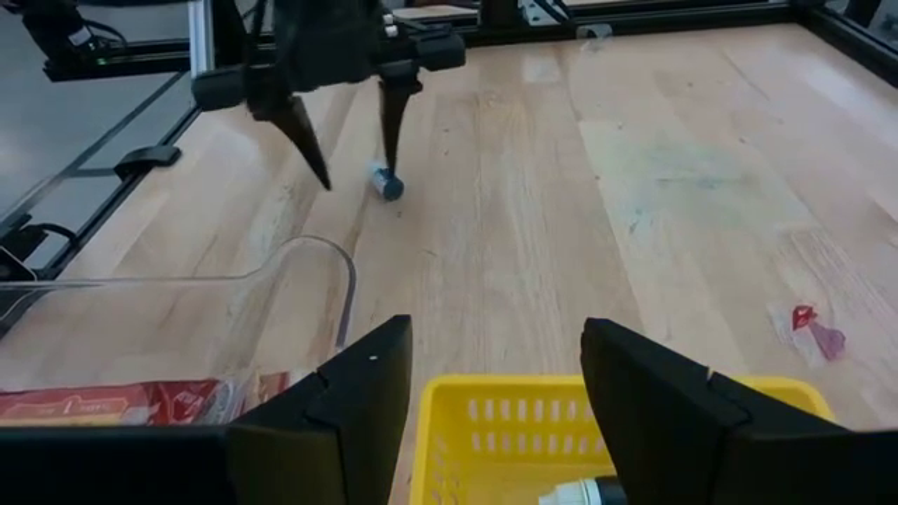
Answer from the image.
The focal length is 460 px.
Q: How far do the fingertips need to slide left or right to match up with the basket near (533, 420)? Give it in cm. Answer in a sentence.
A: The horizontal offset in the image from the tool tip to the basket near (533, 420) is 2.5 cm right.
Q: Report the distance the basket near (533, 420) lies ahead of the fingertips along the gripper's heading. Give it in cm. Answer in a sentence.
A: The forward offset of the basket near (533, 420) from the gripper's fingertips along the approach axis is 6.6 cm.
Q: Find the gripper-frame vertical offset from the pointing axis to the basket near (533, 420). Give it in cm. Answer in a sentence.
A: In end-effector coordinates, the vertical delta from the gripper's pointing axis to the basket near (533, 420) is 8.2 cm down.
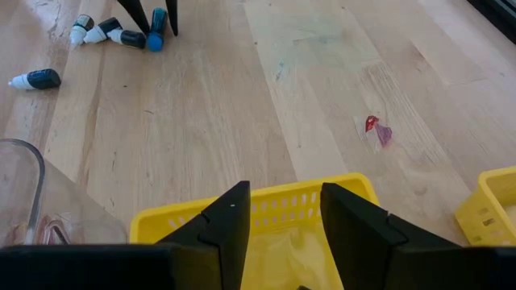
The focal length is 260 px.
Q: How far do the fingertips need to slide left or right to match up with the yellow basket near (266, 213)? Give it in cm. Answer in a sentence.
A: The horizontal offset in the image from the tool tip to the yellow basket near (266, 213) is 0.6 cm left.
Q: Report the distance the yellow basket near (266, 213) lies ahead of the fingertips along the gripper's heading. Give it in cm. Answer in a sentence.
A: The forward offset of the yellow basket near (266, 213) from the gripper's fingertips along the approach axis is 6.5 cm.
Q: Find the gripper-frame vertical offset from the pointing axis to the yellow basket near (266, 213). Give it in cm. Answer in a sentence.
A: In end-effector coordinates, the vertical delta from the gripper's pointing axis to the yellow basket near (266, 213) is 5.7 cm down.
